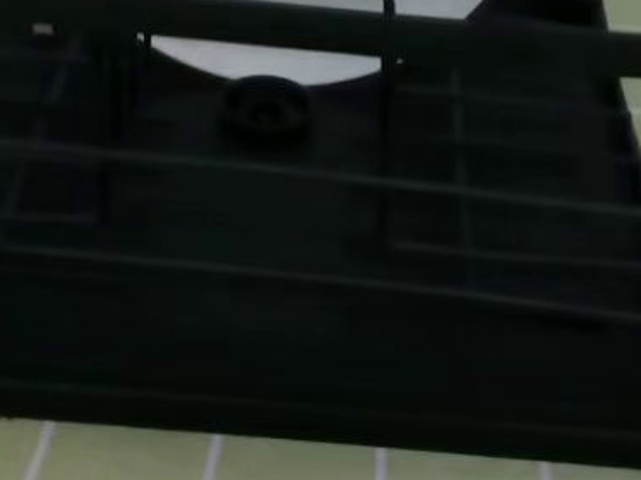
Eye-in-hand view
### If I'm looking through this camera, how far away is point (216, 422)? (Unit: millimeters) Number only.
330

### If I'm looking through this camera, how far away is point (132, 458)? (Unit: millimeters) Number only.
319

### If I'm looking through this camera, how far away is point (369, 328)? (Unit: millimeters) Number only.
358

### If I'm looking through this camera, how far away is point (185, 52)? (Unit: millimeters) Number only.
471

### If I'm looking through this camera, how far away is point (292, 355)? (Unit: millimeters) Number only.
345

